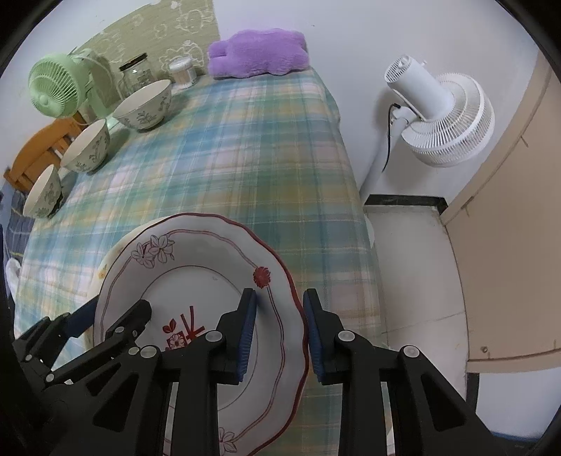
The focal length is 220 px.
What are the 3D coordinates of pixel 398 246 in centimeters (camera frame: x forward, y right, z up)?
(95.1, 59.3, -3.3)

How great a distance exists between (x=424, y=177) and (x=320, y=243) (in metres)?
0.949

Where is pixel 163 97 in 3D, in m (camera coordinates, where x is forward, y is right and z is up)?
(0.274, -0.199, 0.246)

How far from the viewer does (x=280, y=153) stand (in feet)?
0.845

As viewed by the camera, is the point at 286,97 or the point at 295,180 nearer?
the point at 295,180

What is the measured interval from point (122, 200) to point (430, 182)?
1168 millimetres

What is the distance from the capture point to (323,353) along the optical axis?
7.4 cm

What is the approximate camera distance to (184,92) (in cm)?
38.3

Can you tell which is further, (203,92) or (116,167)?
(203,92)

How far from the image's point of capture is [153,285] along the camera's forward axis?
15.1 centimetres

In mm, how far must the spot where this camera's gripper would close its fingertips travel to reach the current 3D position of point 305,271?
67

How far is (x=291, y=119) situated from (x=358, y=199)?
0.168 metres

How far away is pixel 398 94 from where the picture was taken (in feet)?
1.133

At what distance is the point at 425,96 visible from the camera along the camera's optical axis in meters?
0.301

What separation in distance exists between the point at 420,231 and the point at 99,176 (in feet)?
4.240

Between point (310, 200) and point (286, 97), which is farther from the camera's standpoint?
point (286, 97)

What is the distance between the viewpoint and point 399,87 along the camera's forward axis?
1.035ft

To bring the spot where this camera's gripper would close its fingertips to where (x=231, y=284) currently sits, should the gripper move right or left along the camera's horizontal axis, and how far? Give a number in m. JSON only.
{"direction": "left", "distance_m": 0.034}

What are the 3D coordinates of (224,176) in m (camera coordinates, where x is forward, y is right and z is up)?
(0.247, -0.065, 0.076)

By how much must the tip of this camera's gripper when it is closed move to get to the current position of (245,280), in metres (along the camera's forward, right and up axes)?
(0.009, -0.022, 0.010)

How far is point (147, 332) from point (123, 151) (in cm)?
35.1

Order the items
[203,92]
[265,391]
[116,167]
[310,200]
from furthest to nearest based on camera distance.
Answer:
[203,92] → [116,167] → [310,200] → [265,391]

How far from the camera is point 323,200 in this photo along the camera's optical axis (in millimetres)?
223

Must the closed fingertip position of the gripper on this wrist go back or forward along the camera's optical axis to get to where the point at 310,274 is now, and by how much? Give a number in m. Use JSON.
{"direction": "forward", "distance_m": 0.061}

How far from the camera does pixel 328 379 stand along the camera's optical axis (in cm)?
6.6

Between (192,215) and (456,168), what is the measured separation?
43.20 inches

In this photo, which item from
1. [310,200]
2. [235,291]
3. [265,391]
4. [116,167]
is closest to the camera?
[265,391]
